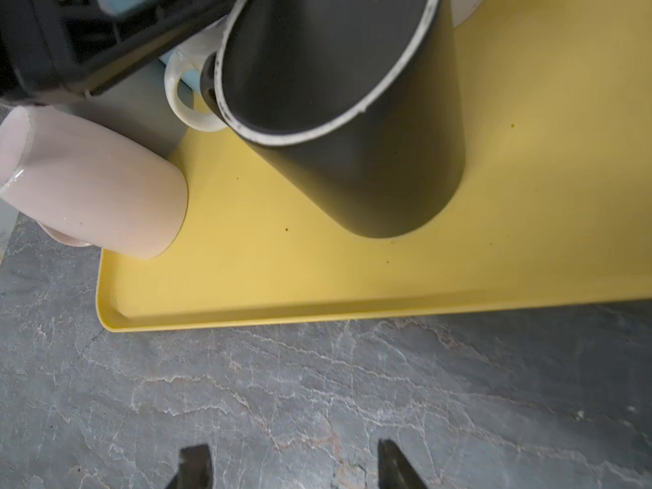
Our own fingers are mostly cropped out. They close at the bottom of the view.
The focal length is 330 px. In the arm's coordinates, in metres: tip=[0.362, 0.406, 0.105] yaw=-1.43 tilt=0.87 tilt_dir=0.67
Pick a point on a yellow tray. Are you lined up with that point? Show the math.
Yellow tray: at (600, 205)
Spot straight below the gripper: (382, 420)
Error right in the image ~ 0.100 m
Error up in the image ~ 0.085 m
Image right, in the arm's axes = (cos(yaw), sin(yaw)) = (cos(-1.43), sin(-1.43)) = (0.140, -0.990)
Image up, in the arm's axes = (-sin(yaw), cos(yaw)) = (0.990, 0.140)
Move = error right * image right + error up * image up = 0.100 * (0.140, -0.990) + 0.085 * (0.990, 0.140) = (0.098, -0.087) m
Goal = tip + move = (0.362, 0.406) + (0.098, -0.087) = (0.460, 0.319) m
Length of the move = sqrt(0.098**2 + (-0.087)**2) = 0.131 m
Lined up (within 0.02 m)? 0.131 >= 0.02, so no
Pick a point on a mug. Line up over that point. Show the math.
Mug: at (101, 193)
Spot straight below the gripper: (382, 420)
Error right in the image ~ -0.151 m
Error up in the image ~ 0.129 m
Image right, in the arm's axes = (cos(yaw), sin(yaw)) = (cos(-1.43), sin(-1.43)) = (0.140, -0.990)
Image up, in the arm's axes = (-sin(yaw), cos(yaw)) = (0.990, 0.140)
Move = error right * image right + error up * image up = -0.151 * (0.140, -0.990) + 0.129 * (0.990, 0.140) = (0.107, 0.168) m
Goal = tip + move = (0.362, 0.406) + (0.107, 0.168) = (0.469, 0.574) m
Length of the move = sqrt(0.107**2 + 0.168**2) = 0.199 m
Lined up before moving (within 0.02 m)? 0.199 >= 0.02, so no
